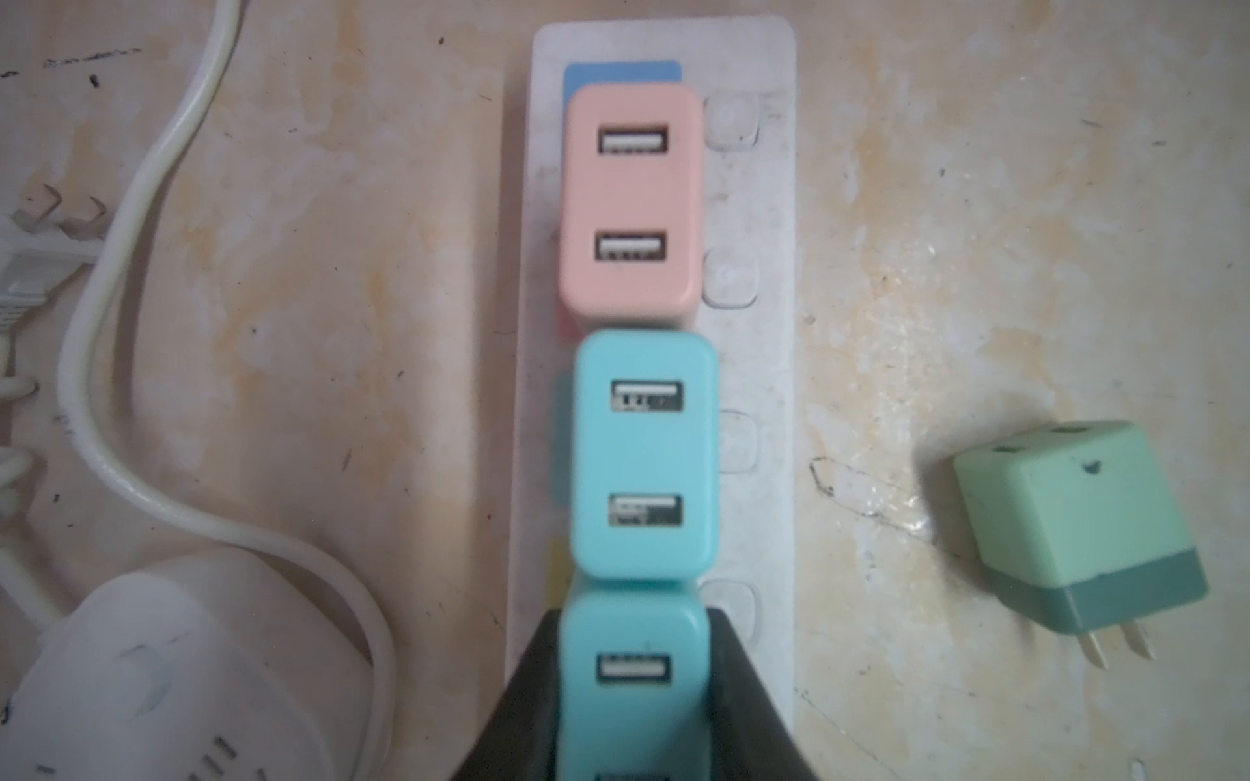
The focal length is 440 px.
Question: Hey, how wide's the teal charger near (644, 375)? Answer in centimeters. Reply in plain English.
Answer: Best guess: 2.5 cm.

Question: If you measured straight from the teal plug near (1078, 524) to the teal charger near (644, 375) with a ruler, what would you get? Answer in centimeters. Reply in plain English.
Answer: It comes to 12.6 cm.

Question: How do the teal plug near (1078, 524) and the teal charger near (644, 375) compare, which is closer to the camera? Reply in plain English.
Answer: The teal charger is closest.

